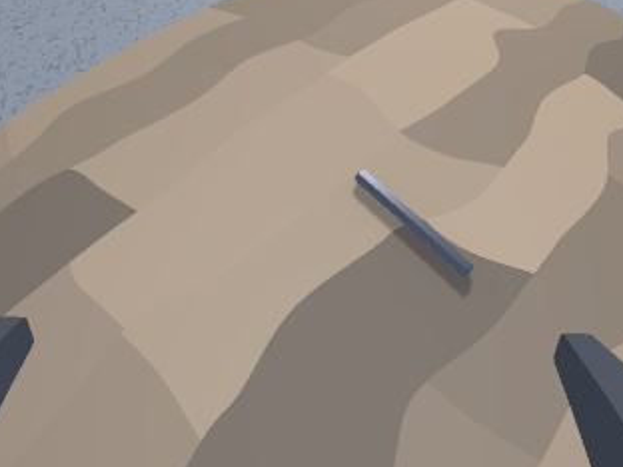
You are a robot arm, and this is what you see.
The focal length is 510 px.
The camera sees the spot at pixel (x=210, y=120) at a depth of 9 inches.
By my estimate, the spot at pixel (x=210, y=148) is 8 inches from the camera.
distance from the spot at pixel (x=210, y=148) to the spot at pixel (x=582, y=110) is roughly 7 inches
Measured in 3D, the distance from the spot at pixel (x=210, y=120) to the spot at pixel (x=296, y=434) is 6 inches.
